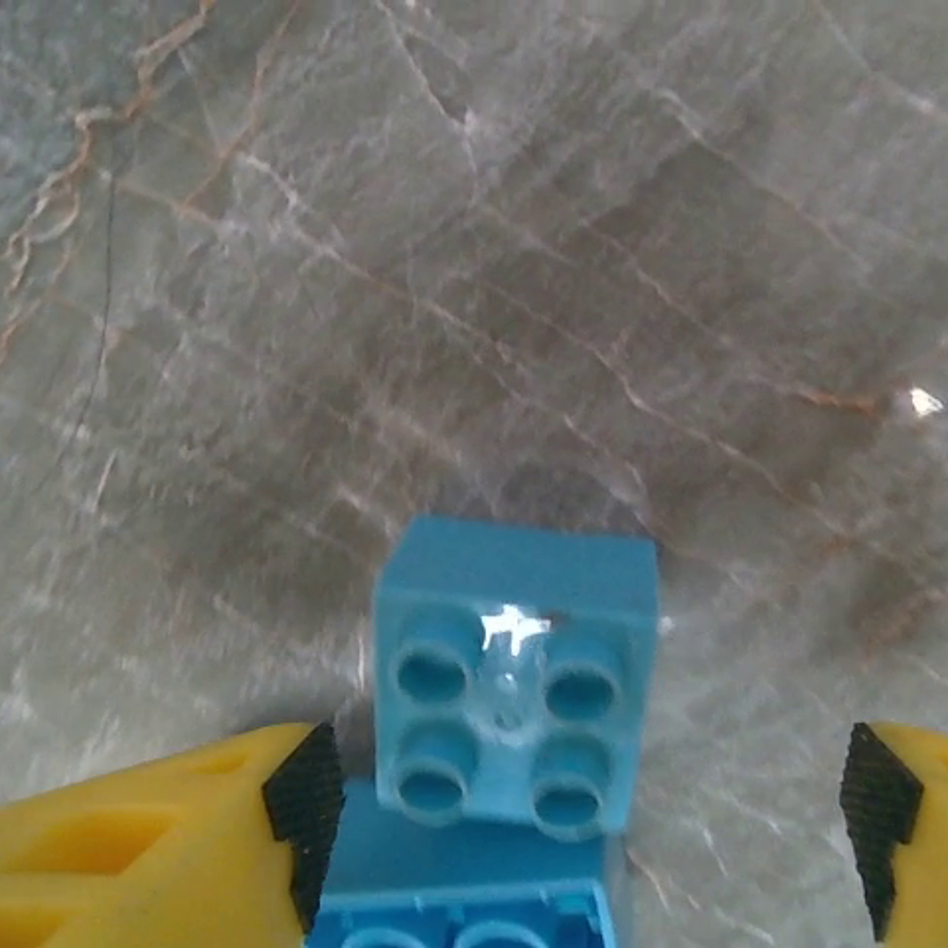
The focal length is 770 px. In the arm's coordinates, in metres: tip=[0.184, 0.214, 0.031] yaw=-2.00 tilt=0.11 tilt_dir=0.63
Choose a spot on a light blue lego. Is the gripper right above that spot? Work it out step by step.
Light blue lego: at (512, 631)
Where the gripper would land: (591, 757)
Error right in the image ≈ -0.009 m
Error up in the image ≈ 0.019 m
Image right, in the arm's axes = (cos(yaw), sin(yaw)) = (cos(-2.00), sin(-2.00)) = (-0.416, -0.909)
Image up, in the arm's axes = (-sin(yaw), cos(yaw)) = (0.909, -0.416)
Move = error right × image right + error up × image up = -0.009 × (-0.416, -0.909) + 0.019 × (0.909, -0.416) = (0.021, 0.000) m
Goal = tip + move = (0.184, 0.214) + (0.021, 0.000) = (0.205, 0.214) m
Length of the move = √(0.021² + 0.000²) = 0.021 m
Lined up (within 0.02 m)? 0.021 ≥ 0.02, so no
